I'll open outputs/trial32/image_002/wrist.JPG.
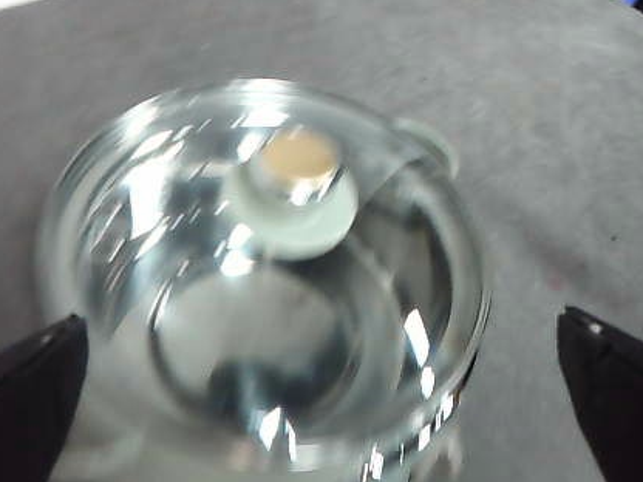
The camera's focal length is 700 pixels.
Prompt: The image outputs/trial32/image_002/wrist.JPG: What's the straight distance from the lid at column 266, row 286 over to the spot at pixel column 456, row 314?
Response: The lid at column 266, row 286 and the spot at pixel column 456, row 314 are 17.5 cm apart.

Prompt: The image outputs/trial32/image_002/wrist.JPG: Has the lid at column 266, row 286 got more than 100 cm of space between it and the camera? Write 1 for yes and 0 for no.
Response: 0

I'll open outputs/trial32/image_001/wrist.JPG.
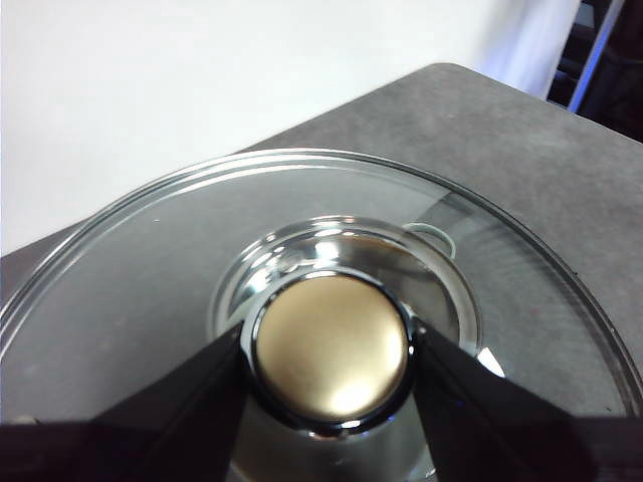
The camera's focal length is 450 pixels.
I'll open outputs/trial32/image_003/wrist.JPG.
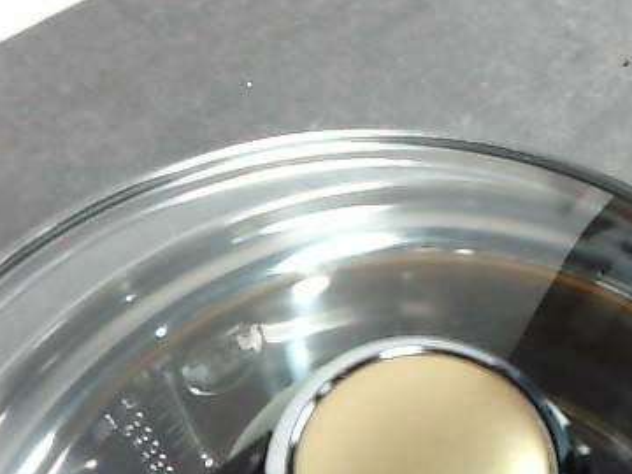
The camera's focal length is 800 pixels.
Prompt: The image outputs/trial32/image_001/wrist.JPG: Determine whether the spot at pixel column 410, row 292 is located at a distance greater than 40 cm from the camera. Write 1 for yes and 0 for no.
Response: 0

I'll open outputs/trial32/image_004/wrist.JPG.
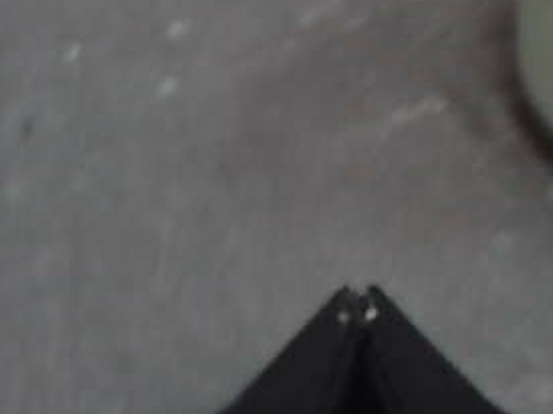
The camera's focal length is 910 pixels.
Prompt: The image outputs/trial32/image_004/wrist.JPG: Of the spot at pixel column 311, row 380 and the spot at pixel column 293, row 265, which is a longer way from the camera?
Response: Depth comparison of the spot at pixel column 311, row 380 and the spot at pixel column 293, row 265: the farther is the spot at pixel column 293, row 265.

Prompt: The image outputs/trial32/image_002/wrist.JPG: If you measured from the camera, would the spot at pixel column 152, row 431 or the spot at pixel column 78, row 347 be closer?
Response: Between the spot at pixel column 152, row 431 and the spot at pixel column 78, row 347, the one more in the foreground is the spot at pixel column 78, row 347.

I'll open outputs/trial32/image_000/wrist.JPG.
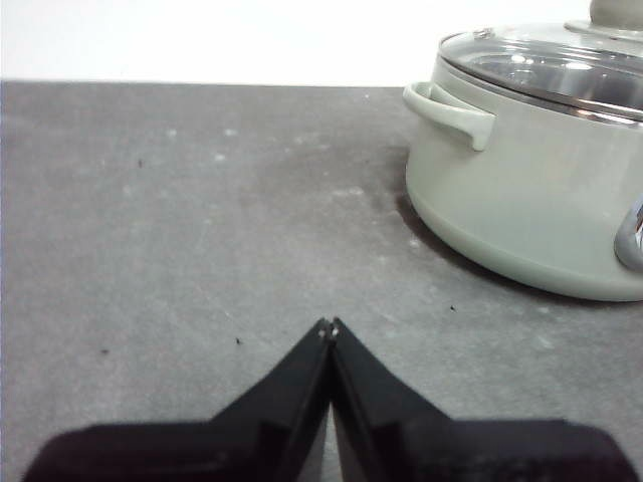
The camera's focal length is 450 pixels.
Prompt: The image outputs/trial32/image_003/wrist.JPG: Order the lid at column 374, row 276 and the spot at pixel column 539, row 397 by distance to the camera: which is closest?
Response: Measured from the camera, the closer of the lid at column 374, row 276 and the spot at pixel column 539, row 397 is the spot at pixel column 539, row 397.

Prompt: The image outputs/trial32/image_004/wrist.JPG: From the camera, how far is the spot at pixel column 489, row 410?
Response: From where the picture was taken, the spot at pixel column 489, row 410 is about 9.4 cm away.

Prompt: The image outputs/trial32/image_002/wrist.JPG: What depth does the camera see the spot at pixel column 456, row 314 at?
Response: The spot at pixel column 456, row 314 has a depth from the camera of 38.4 cm.

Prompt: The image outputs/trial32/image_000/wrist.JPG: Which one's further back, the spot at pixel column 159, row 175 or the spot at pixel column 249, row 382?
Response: Between the spot at pixel column 159, row 175 and the spot at pixel column 249, row 382, the greater distance from the camera belongs to the spot at pixel column 159, row 175.

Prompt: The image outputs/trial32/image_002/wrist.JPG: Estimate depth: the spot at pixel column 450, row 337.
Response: In camera coordinates, the spot at pixel column 450, row 337 has a depth of 37.3 cm.

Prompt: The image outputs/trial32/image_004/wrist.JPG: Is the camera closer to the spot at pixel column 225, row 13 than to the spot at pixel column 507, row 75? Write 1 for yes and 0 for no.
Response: 0

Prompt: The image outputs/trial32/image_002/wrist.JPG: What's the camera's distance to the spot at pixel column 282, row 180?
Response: In camera coordinates, the spot at pixel column 282, row 180 has a depth of 33.2 cm.

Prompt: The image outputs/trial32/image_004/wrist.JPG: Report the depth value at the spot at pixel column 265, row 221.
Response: The spot at pixel column 265, row 221 is at a depth of 40.2 cm.

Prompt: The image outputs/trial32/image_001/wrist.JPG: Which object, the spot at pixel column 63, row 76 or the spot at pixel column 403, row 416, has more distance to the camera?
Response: Depth comparison of the spot at pixel column 63, row 76 and the spot at pixel column 403, row 416: the farther is the spot at pixel column 63, row 76.

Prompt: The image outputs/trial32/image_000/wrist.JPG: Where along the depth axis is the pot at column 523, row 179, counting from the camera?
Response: The pot at column 523, row 179 has a depth from the camera of 28.5 cm.

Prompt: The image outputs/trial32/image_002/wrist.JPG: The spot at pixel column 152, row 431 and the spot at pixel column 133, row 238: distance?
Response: As the crow flies, the spot at pixel column 152, row 431 to the spot at pixel column 133, row 238 is 14.1 cm.

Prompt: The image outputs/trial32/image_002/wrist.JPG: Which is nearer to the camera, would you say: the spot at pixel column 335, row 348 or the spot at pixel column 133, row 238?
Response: The spot at pixel column 335, row 348 and the spot at pixel column 133, row 238 differ in depth, and the closer of them is the spot at pixel column 133, row 238.

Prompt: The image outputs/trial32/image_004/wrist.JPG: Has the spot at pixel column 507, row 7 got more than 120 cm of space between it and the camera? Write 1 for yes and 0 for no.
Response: 0

